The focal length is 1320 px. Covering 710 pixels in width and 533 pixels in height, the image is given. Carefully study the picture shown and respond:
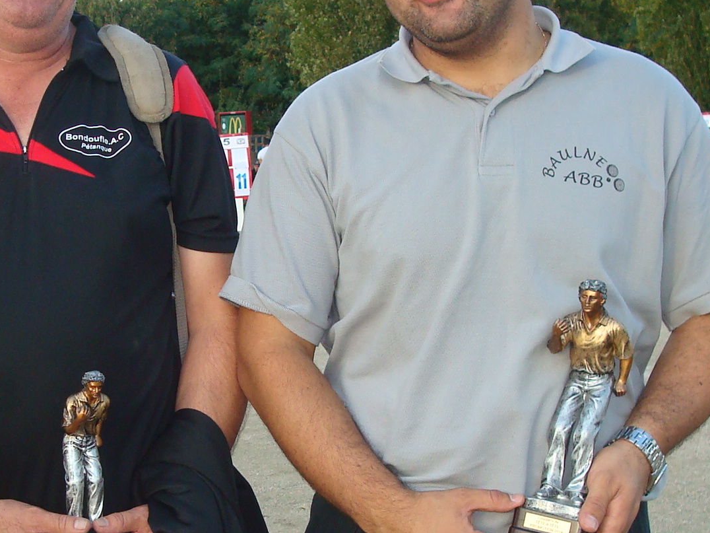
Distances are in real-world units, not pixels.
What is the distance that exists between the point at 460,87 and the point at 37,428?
891 mm

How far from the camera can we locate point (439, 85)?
2107mm

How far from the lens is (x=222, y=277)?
7.73ft

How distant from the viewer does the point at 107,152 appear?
2.27 m

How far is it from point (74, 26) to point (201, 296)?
1.86ft

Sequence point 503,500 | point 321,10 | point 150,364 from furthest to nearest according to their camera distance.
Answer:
point 321,10 > point 150,364 > point 503,500

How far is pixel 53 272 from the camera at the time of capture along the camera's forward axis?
2179 millimetres

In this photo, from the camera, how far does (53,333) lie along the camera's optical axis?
2.18 meters

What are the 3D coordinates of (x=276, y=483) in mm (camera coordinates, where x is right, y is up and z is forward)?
(-398, -1102, 6674)

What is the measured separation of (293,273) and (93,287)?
0.37 meters

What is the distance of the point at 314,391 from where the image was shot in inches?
80.6

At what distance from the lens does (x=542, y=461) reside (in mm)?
1988

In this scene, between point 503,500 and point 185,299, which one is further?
point 185,299

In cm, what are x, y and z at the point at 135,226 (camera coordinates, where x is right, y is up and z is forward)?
(-38, 7, 225)

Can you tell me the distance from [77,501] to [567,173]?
3.02 ft

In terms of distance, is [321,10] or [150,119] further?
[321,10]

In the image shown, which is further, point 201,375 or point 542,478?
point 201,375

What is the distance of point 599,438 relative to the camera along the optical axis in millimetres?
2038

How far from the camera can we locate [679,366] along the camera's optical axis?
2.15 m

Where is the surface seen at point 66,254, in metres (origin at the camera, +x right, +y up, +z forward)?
(-0.48, 0.02, 2.19)

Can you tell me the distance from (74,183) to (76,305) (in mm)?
207

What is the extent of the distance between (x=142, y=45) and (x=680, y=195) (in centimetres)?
97

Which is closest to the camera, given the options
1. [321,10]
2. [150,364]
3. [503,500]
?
[503,500]
